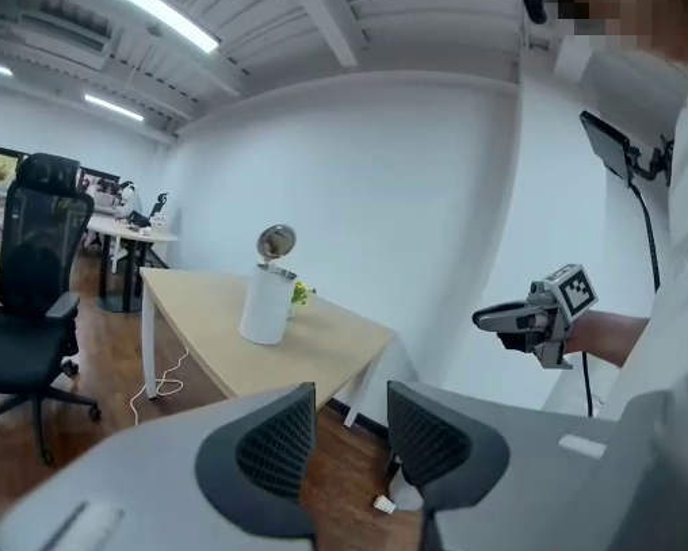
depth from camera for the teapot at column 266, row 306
~56.0 cm
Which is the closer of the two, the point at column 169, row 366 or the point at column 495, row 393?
the point at column 495, row 393
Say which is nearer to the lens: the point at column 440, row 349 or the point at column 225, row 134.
the point at column 440, row 349
